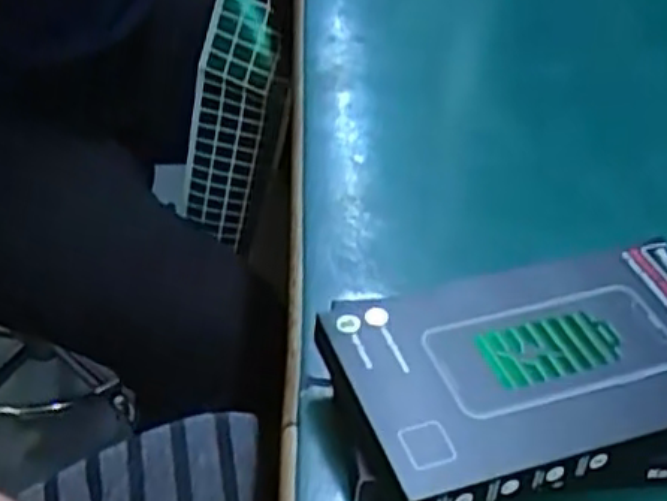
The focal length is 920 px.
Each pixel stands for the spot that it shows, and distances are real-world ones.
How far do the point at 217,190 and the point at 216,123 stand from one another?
99 millimetres

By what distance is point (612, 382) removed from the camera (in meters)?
0.28

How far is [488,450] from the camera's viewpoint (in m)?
0.26

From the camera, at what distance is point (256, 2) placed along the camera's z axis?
84.5cm

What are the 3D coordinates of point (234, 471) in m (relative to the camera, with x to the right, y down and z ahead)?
(-0.045, 0.101, 0.416)

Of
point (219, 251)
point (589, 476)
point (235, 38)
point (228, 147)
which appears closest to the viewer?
point (589, 476)

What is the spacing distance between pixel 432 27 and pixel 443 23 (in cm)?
1.0

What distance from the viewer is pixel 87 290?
0.77 m

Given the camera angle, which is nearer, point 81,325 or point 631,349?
point 631,349

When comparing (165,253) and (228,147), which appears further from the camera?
(228,147)

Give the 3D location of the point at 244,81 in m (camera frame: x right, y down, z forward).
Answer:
(-0.083, -0.157, 0.874)

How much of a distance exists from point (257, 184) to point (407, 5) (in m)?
0.32

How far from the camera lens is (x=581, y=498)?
0.28m

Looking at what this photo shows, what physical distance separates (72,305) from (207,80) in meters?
0.26

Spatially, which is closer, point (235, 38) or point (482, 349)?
point (482, 349)

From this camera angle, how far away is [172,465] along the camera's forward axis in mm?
409

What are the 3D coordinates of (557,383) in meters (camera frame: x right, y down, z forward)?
(0.068, 0.040, 0.278)

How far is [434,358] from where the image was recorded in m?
0.28

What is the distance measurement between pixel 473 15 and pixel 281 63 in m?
0.18

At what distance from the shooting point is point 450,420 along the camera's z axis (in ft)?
0.87

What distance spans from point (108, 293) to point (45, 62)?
19.1cm

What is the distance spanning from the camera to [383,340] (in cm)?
29.1

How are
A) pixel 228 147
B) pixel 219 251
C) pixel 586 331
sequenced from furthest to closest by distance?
pixel 228 147 → pixel 219 251 → pixel 586 331
